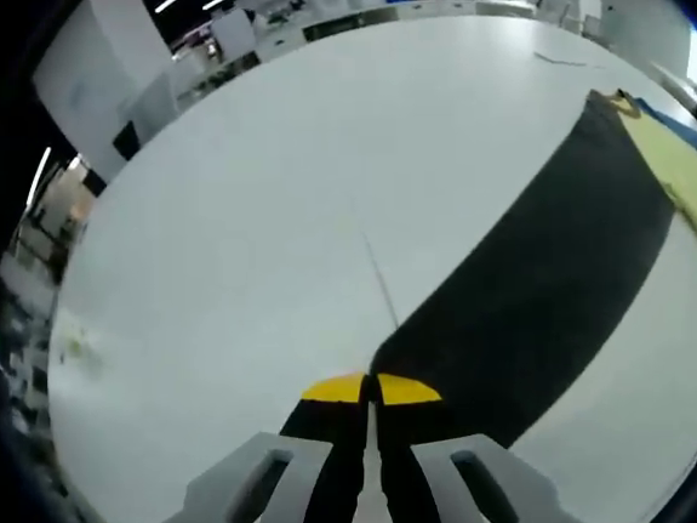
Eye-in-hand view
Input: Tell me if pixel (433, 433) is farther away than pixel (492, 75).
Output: Nope.
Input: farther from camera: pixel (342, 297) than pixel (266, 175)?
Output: Nope.
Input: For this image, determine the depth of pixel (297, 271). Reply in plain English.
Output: Its depth is about 168 mm.
